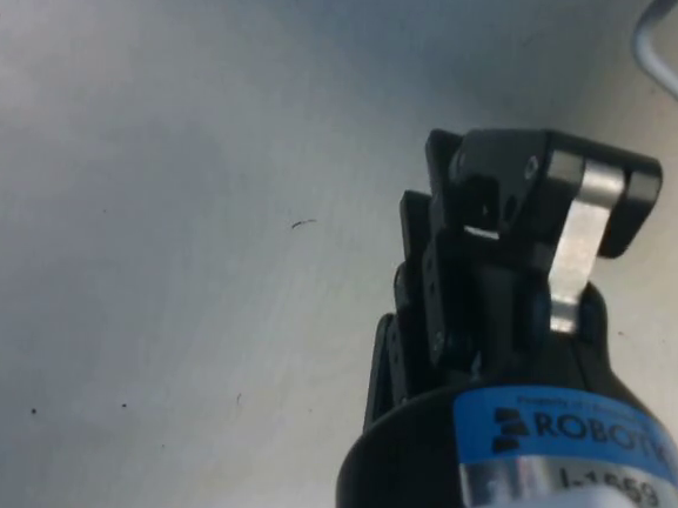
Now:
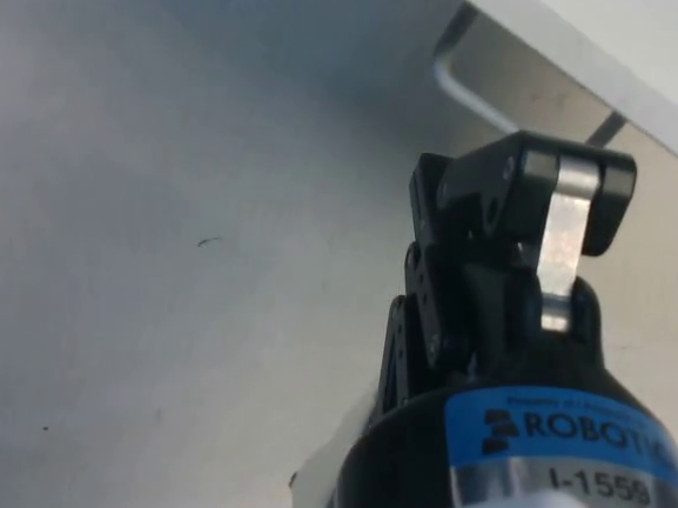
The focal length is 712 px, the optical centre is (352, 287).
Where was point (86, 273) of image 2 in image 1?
[176, 249]
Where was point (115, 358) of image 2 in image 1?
[199, 338]
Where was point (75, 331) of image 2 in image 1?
[161, 307]
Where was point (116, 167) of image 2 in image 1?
[216, 142]
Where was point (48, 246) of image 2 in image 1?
[141, 219]
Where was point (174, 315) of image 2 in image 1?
[261, 298]
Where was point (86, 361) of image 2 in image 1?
[169, 339]
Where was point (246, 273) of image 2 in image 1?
[338, 259]
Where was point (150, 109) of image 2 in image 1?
[256, 83]
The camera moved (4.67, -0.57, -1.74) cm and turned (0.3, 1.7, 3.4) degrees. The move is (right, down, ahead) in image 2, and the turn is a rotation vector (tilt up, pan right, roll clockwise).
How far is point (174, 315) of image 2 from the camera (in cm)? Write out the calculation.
In image 1: (261, 298)
Lens distortion: small
With the camera's turn undone = (261, 298) rotated by (-0.3, -1.7, -3.4) degrees = (240, 308)
Shift in x = 240 - 174 = 66 px
Pixels from centre = 240 - 352 = -112 px
Depth = (focal length · move right - pixels from centre · move ahead) / shift = (712 · 4.67 - (-112) · (-1.74)) / 66 = (3325.04 - 194.88) / 66 = 3130.16 / 66 = 47.4 cm
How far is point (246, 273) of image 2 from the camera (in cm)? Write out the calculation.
In image 1: (338, 259)
Lens distortion: small
With the camera's turn undone = (338, 259) rotated by (-0.3, -1.7, -3.4) degrees = (315, 264)
Shift in x = 315 - 246 = 69 px
Pixels from centre = 315 - 352 = -37 px
Depth = (focal length · move right - pixels from centre · move ahead) / shift = (712 · 4.67 - (-37) · (-1.74)) / 69 = (3325.04 - 64.38) / 69 = 3260.66 / 69 = 47.3 cm
